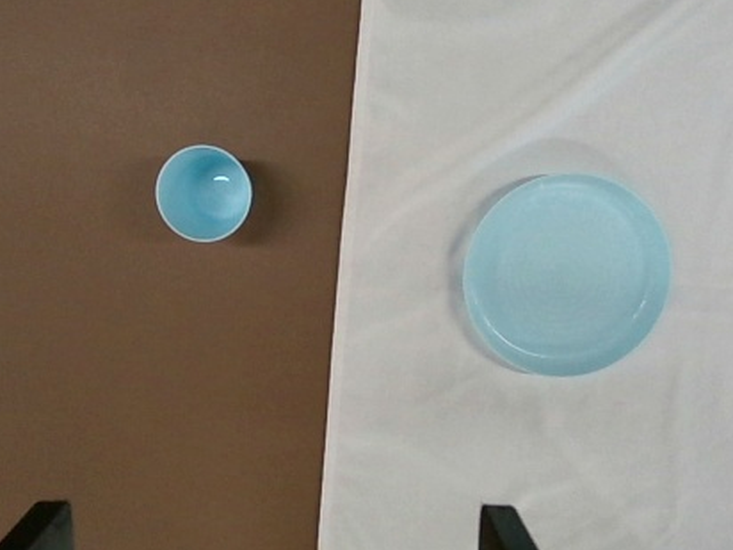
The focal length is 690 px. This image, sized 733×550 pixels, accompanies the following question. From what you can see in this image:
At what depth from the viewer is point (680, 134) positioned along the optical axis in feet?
2.050

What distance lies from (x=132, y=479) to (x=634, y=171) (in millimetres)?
548

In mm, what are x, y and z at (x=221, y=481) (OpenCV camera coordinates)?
(-141, 200, 657)

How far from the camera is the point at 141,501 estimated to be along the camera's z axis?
2.156 ft

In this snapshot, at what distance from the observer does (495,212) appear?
0.623m

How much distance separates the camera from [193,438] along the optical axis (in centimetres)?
65.0

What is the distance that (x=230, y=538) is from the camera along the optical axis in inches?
26.22

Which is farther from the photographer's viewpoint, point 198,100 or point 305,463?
point 305,463

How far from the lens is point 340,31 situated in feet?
1.974

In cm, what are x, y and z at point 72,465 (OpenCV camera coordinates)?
(-28.7, 18.6, 64.9)

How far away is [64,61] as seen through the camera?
596mm

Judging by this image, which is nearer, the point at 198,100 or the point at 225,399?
the point at 198,100

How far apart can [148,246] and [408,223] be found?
0.782 ft

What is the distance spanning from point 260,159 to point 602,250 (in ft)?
1.039

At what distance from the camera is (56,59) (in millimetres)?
595

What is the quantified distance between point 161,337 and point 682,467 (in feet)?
1.669

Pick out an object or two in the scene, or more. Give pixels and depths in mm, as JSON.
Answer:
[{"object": "blue plate", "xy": [566, 275], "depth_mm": 634}]
